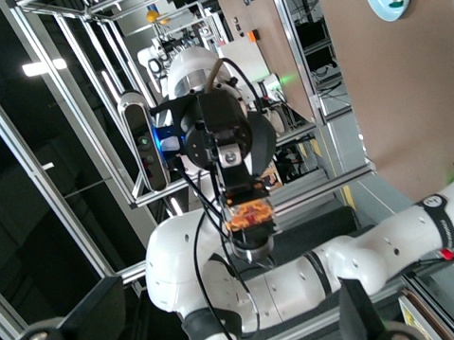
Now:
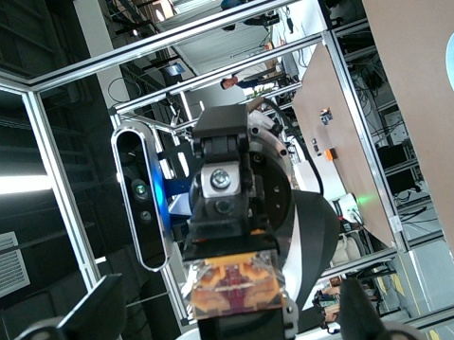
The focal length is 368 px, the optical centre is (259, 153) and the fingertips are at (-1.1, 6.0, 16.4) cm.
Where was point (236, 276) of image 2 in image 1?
[251, 209]
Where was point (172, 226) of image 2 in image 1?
[167, 161]
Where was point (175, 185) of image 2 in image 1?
[164, 131]
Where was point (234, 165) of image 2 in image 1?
[236, 146]
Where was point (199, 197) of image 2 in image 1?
[217, 166]
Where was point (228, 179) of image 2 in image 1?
[235, 156]
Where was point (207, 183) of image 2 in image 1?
[223, 160]
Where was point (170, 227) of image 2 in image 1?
[165, 162]
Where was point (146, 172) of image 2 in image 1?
[147, 130]
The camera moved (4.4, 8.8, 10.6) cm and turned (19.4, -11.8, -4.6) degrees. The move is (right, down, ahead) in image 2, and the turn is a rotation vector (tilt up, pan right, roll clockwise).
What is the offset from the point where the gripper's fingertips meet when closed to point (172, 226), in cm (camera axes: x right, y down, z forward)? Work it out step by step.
Same point in image 1: (167, 161)
Lens distortion: small
Corrected for the turn = (167, 161) rotated by (-19.4, 11.8, 4.6) degrees = (236, 285)
Disparity in x = 236 - 172 = 64 px
Pixels from centre = 236 - 259 = -23 px
Depth = (focal length · move right - pixels from centre · move ahead) / disparity = (368 · 4.4 - (-23) · 10.6) / 64 = (1619.2 - (-243.8)) / 64 = 1863 / 64 = 29.1 cm
Right of the camera ≈ -6.8 cm
Down from the camera ≈ 5.9 cm
From the fingertips = (right, down, depth) - fingertips = (-6.8, 5.9, 29.1) - (-1.1, 6.0, 16.4) = (-5.7, -0.1, 12.7) cm
Is that point where the fingertips would close? no
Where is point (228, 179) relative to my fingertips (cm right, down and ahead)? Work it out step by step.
Same point in image 1: (235, 156)
Lens distortion: small
Corrected for the turn = (235, 156) rotated by (-19.4, 11.8, 4.6) degrees = (307, 288)
Disparity in y = 288 - 179 = 109 px
Pixels from centre = 288 - 153 = 135 px
Depth = (focal length · move down - pixels from centre · move ahead) / disparity = (368 · 8.8 - 135 · 10.6) / 109 = (3238.4 - 1431) / 109 = 1807.4 / 109 = 16.6 cm
Right of the camera = (x - centre x) · depth / focal length = (228 - 259) · 16.6 / 368 = -1.4 cm
Down from the camera = (y - centre y) · depth / focal length = (179 - 153) · 16.6 / 368 = 1.2 cm
From the fingertips = (right, down, depth) - fingertips = (-1.4, 1.2, 16.6) - (-1.1, 6.0, 16.4) = (-0.3, -4.8, 0.2) cm
Is that point where the fingertips would close? no
